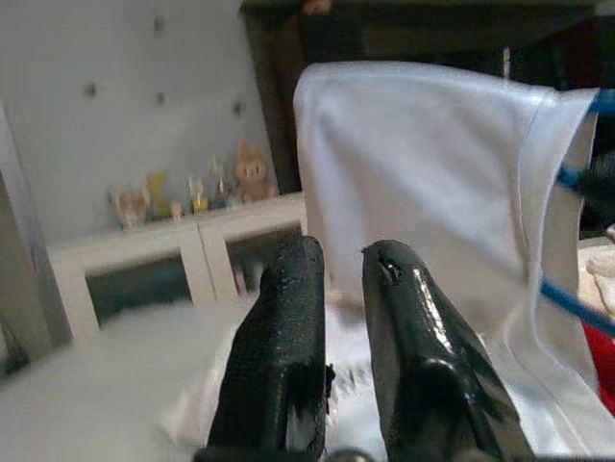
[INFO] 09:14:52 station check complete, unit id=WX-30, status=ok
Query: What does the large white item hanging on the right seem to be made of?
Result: Fabric
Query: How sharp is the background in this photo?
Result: The background is blurry and out of focus.
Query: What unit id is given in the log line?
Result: WX-30
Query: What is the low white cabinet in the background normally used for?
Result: Storing things
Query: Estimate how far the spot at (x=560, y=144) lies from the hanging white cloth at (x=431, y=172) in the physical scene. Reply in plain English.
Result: Around 0.068 m.
